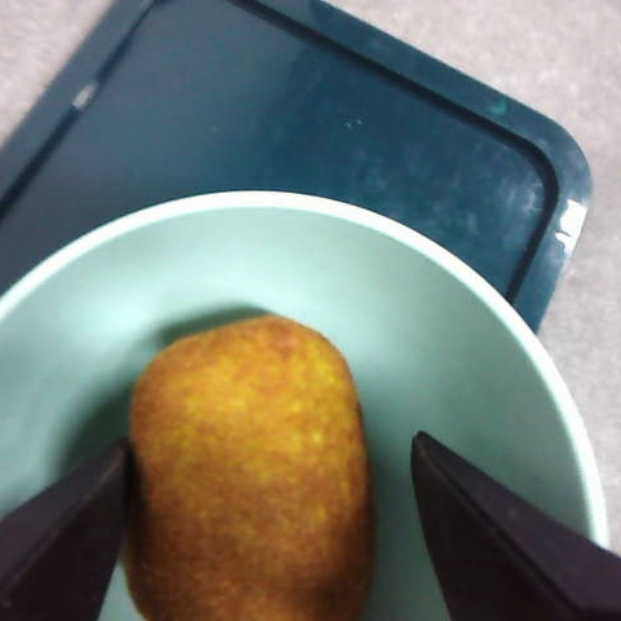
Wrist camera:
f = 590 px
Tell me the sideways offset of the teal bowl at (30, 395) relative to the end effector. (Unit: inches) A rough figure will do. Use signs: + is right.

-2

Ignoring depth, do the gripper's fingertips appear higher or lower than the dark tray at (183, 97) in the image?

lower

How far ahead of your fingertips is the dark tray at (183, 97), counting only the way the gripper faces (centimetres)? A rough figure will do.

10

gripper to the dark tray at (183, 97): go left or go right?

left

